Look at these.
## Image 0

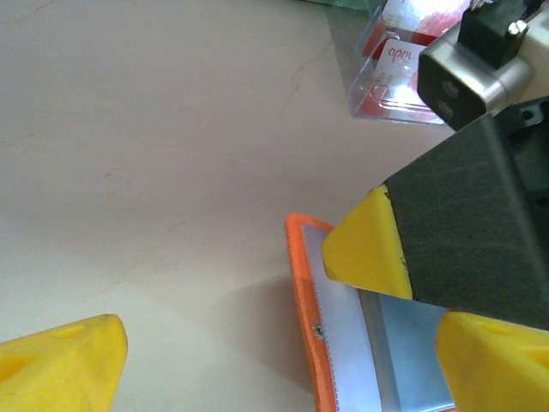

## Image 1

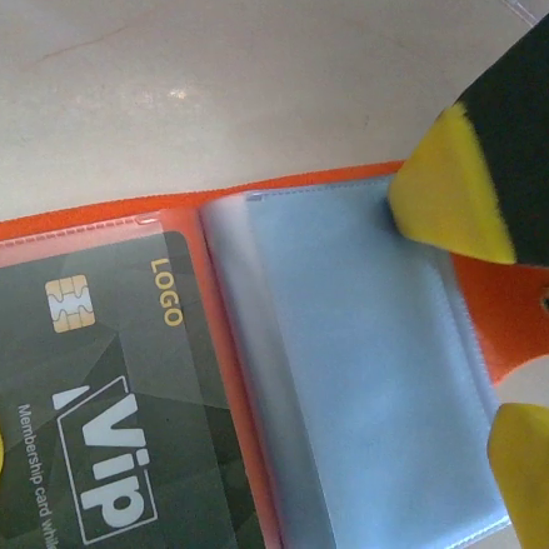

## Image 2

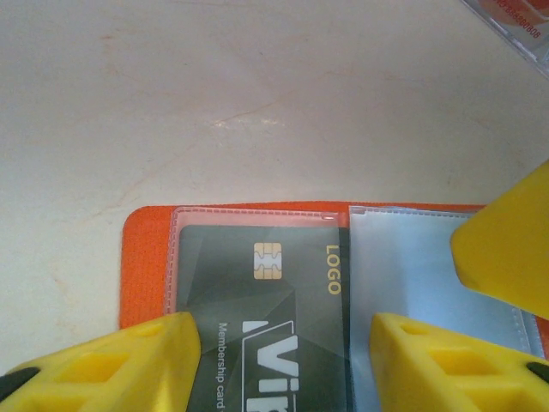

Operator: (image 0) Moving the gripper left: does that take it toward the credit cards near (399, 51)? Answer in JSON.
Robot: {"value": false}
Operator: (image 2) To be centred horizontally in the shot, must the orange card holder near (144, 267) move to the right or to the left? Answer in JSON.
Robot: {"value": "right"}
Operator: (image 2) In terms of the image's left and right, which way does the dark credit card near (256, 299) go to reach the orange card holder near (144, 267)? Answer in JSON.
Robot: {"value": "left"}
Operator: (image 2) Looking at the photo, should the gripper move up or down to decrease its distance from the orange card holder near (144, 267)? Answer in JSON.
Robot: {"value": "up"}
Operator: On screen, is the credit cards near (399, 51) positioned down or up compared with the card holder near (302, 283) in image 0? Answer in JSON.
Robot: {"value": "up"}
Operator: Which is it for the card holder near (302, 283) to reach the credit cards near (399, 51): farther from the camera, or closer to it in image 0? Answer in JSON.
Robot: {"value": "farther"}
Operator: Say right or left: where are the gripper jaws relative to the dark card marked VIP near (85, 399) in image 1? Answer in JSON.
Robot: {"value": "right"}
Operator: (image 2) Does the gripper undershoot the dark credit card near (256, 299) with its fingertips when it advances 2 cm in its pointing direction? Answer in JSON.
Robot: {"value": false}
